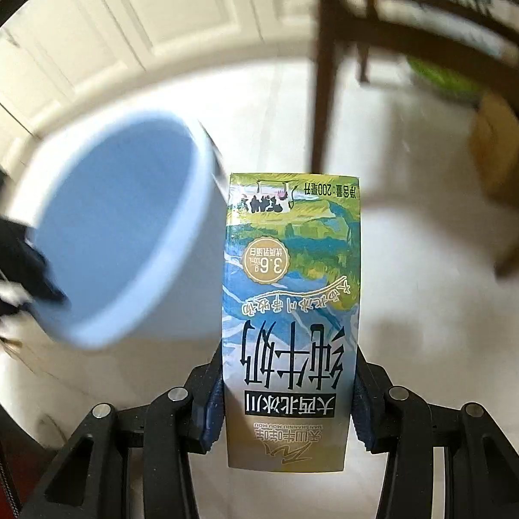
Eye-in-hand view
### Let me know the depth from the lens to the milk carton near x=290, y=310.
9.0 cm

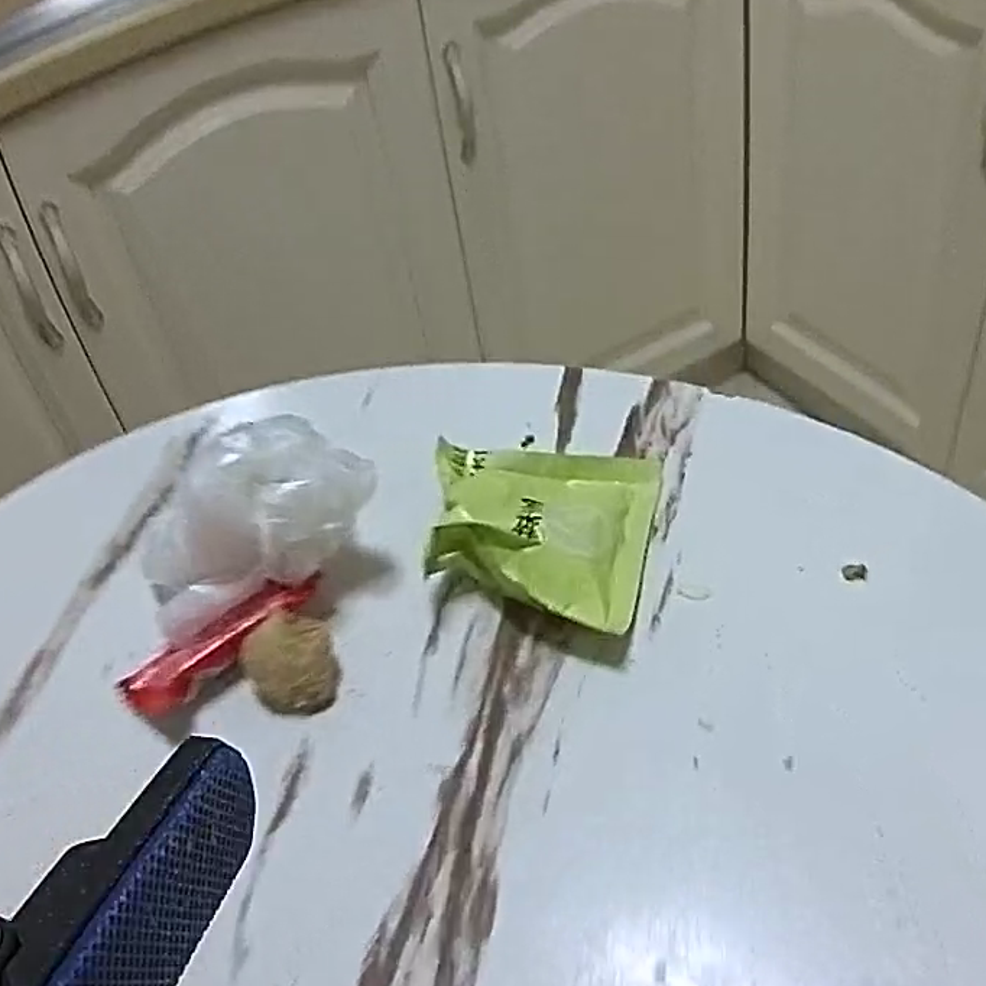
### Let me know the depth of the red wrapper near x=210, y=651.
24.4 cm

